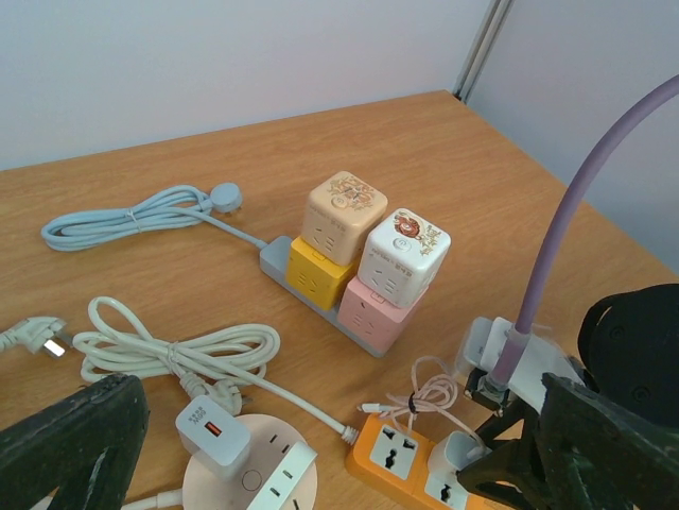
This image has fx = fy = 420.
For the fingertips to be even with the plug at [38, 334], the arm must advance 0.213 m.
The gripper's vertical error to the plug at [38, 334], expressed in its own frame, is 0.147 m down.
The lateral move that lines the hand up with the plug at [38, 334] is 0.261 m left.
